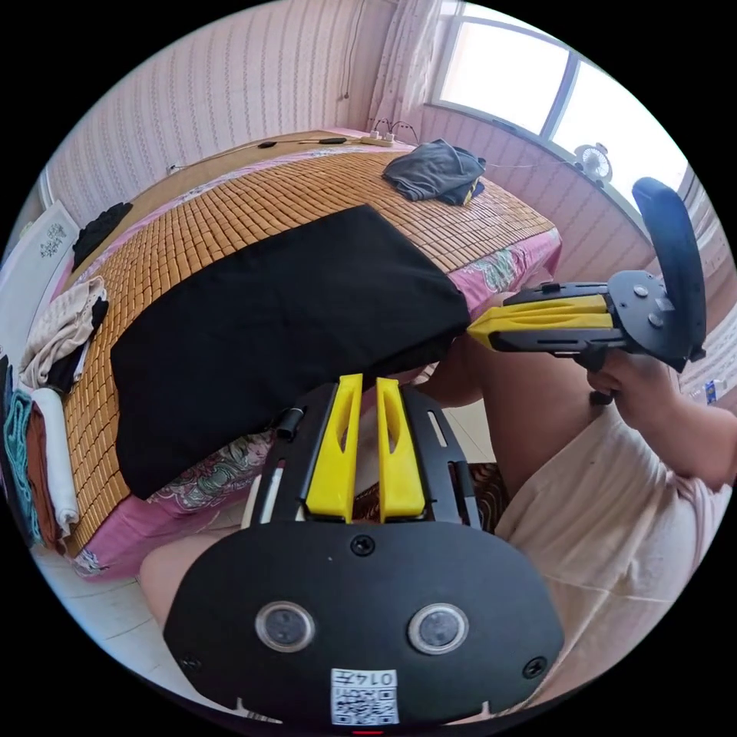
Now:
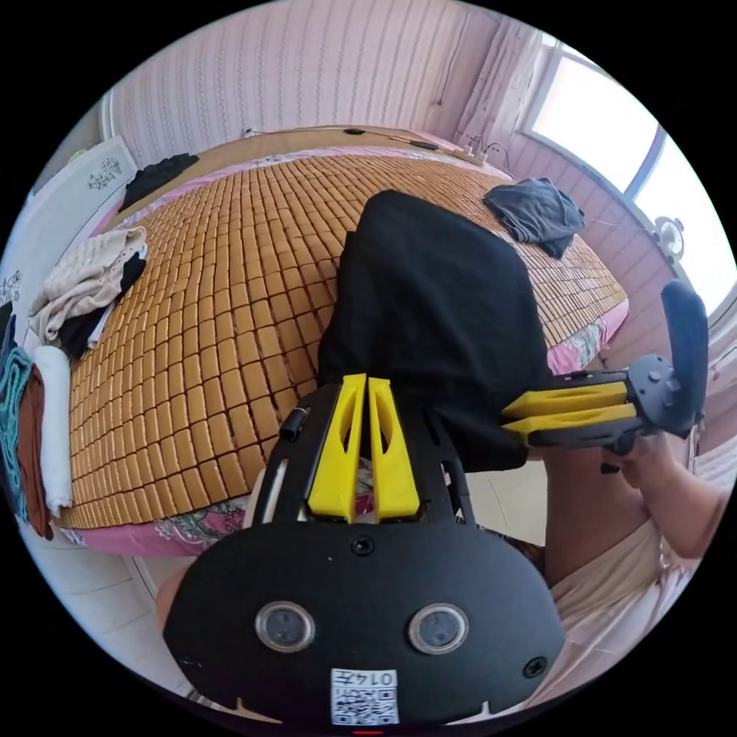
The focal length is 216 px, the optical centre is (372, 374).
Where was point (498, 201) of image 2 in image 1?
[393, 172]
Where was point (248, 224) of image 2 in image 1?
[180, 251]
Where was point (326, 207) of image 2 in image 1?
[239, 222]
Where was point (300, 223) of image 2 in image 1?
[219, 240]
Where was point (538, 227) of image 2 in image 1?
[433, 183]
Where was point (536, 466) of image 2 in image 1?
hidden
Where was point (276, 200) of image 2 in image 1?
[200, 227]
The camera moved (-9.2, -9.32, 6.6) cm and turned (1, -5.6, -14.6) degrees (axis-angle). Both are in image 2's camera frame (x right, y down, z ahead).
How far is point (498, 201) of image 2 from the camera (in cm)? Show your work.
In image 1: (393, 172)
Lens distortion: too large to triangulate
Estimated depth ≈ 45.5 cm
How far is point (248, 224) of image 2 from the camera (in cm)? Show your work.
In image 1: (180, 251)
Lens distortion: too large to triangulate
Estimated depth ≈ 31.1 cm
